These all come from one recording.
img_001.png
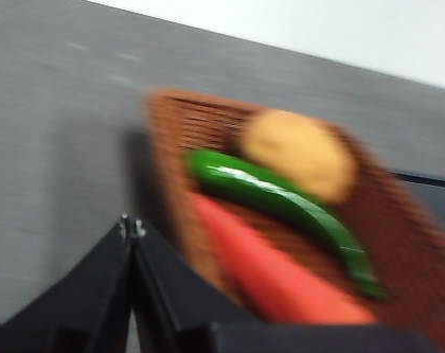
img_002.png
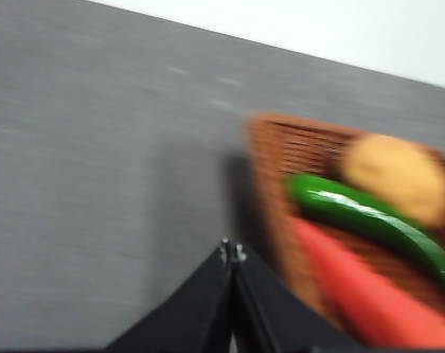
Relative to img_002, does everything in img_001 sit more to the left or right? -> left
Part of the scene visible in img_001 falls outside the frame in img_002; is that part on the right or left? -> right
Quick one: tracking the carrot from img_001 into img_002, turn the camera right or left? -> right
